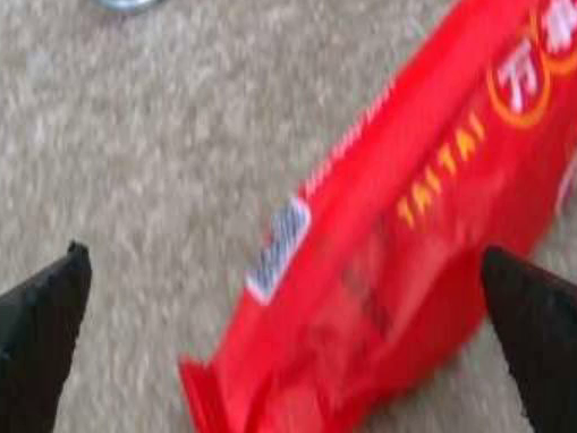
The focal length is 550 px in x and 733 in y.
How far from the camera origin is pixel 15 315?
0.313 ft

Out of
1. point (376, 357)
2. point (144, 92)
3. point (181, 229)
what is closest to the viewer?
point (376, 357)

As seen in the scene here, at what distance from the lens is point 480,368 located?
0.141m

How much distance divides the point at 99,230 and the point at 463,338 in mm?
119

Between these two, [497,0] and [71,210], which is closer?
[497,0]

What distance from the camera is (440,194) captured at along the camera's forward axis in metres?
0.138

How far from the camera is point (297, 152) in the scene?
0.182 m

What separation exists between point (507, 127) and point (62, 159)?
15.2 cm

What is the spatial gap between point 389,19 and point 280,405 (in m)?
0.117

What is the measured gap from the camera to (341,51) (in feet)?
0.648

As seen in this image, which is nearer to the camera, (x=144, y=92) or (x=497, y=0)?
(x=497, y=0)

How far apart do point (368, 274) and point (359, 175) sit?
1.9cm

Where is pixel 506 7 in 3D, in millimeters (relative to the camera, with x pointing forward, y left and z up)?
(145, -54, 39)

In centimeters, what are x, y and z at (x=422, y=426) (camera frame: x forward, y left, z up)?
(13.7, -3.3, -4.0)

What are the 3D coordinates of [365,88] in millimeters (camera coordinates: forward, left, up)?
(187, -25, 31)

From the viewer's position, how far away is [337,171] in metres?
0.142

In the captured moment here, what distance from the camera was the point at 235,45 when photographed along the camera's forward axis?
0.688 feet

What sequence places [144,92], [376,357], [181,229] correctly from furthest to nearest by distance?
1. [144,92]
2. [181,229]
3. [376,357]

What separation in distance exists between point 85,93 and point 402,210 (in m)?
0.140

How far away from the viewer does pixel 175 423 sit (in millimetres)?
148

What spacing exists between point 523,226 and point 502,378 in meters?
0.030

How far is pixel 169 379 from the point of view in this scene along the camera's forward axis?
155 mm

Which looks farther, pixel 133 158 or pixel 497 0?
pixel 133 158
